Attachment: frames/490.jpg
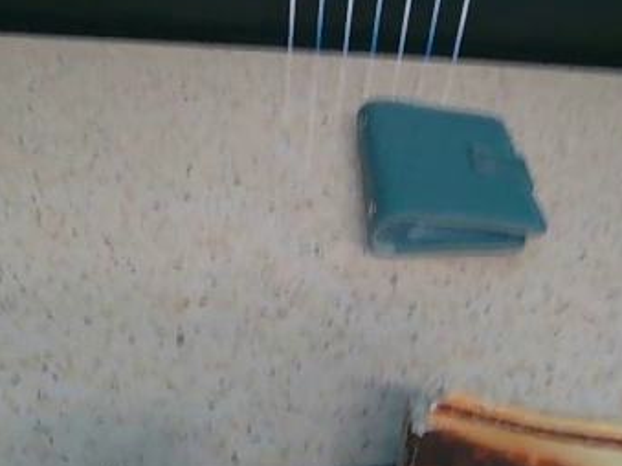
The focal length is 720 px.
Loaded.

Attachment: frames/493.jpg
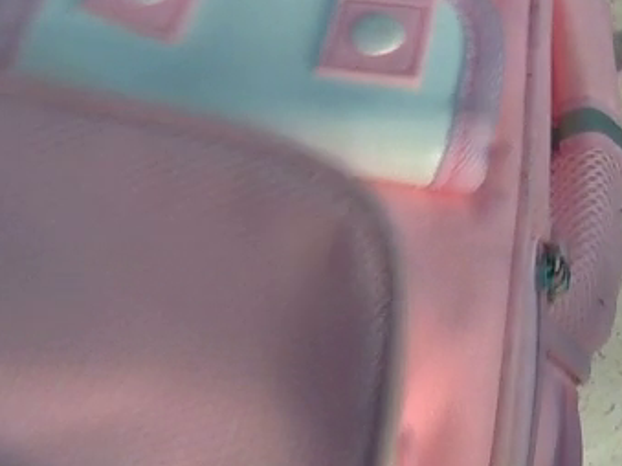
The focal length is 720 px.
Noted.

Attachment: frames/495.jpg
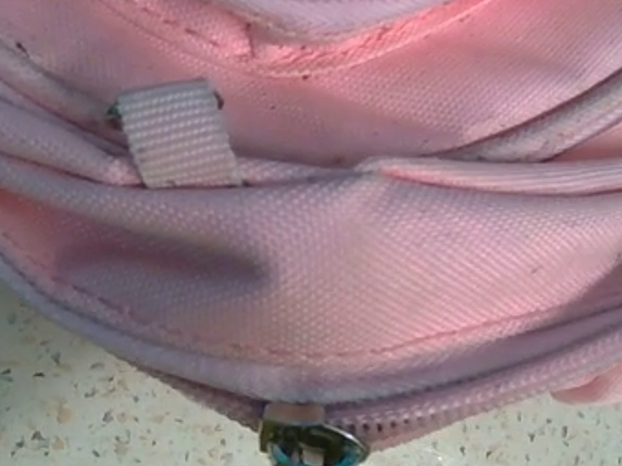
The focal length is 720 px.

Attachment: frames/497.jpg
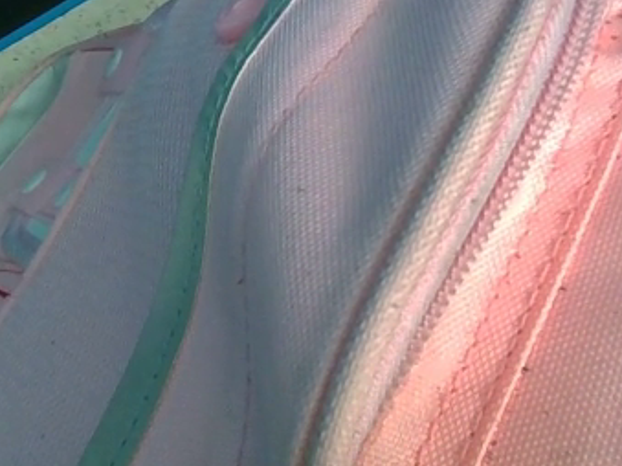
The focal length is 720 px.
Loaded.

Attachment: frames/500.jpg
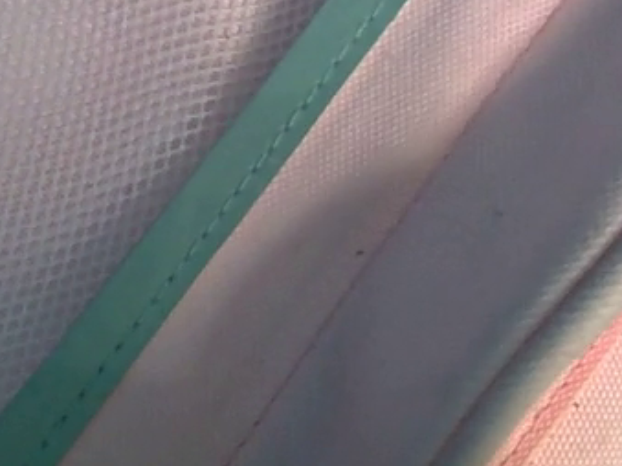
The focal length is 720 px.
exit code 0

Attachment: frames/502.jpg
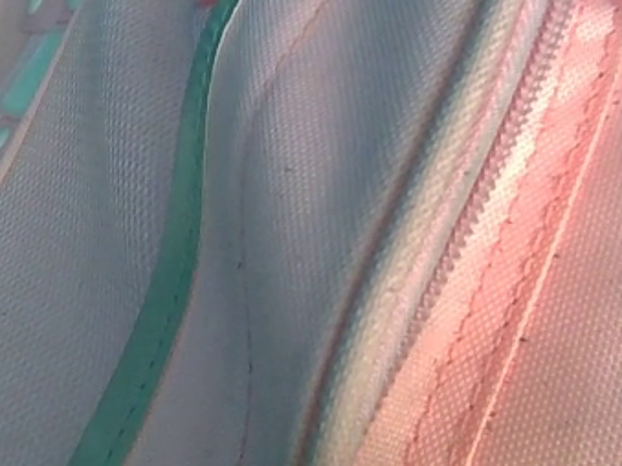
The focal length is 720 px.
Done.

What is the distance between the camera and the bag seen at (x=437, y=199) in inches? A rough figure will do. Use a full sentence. The bag seen at (x=437, y=199) appears at a camera distance of 3 inches.
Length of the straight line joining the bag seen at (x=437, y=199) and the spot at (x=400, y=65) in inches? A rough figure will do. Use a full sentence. From the bag seen at (x=437, y=199) to the spot at (x=400, y=65) it is 1 inch.
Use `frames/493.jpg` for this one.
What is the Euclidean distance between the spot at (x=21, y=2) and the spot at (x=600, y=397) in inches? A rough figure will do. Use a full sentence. The estimated distance from the spot at (x=600, y=397) to the spot at (x=21, y=2) is 12 inches.
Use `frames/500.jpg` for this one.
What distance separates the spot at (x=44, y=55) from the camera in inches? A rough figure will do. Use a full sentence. The distance from the camera to the spot at (x=44, y=55) is 4 inches.
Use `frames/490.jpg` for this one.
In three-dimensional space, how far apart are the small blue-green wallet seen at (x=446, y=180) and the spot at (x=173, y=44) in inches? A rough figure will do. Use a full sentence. The 3D distance between the small blue-green wallet seen at (x=446, y=180) and the spot at (x=173, y=44) comes to 9 inches.
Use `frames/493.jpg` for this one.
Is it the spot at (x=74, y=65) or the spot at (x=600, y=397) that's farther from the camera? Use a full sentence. Comparing how far the spot at (x=74, y=65) and the spot at (x=600, y=397) are from the camera, the farther is the spot at (x=600, y=397).
